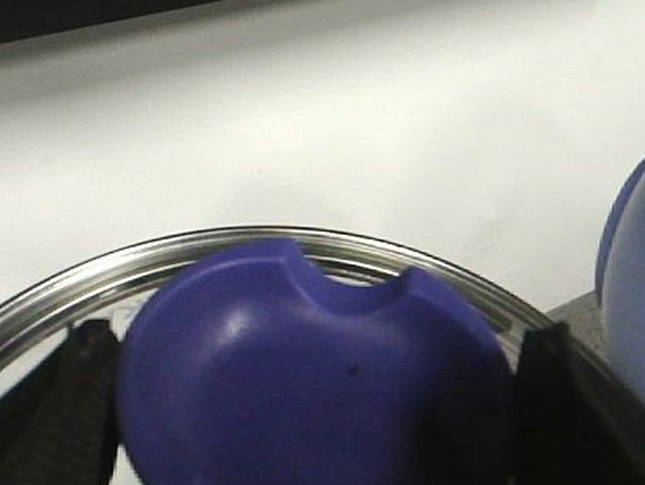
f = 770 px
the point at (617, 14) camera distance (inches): 20.2
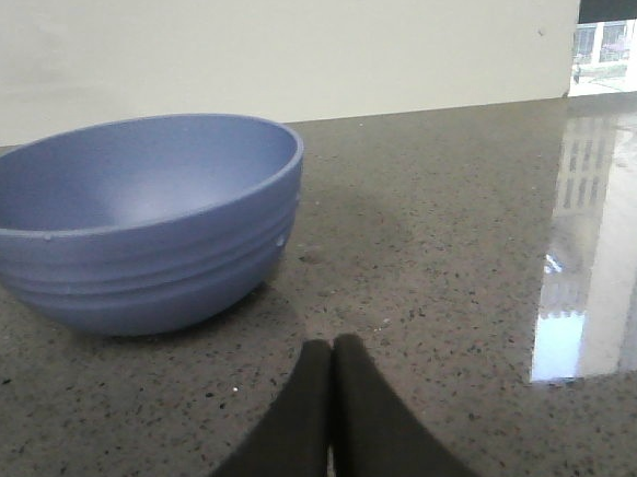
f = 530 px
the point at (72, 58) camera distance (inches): 20.8
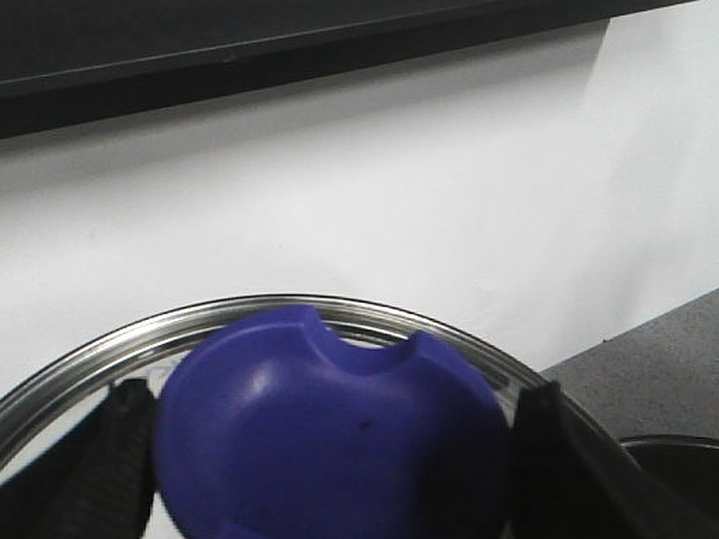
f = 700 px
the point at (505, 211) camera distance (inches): 20.3
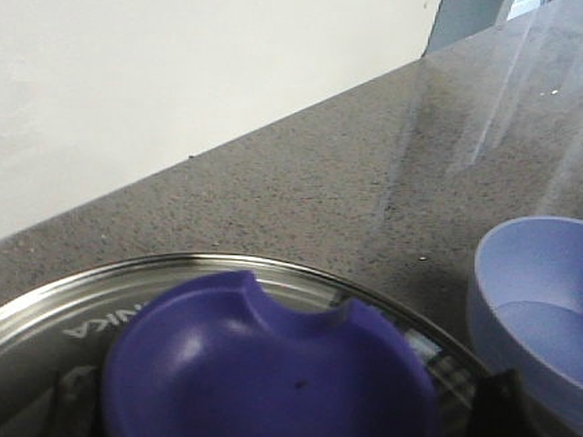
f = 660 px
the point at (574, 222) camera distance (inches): 15.6
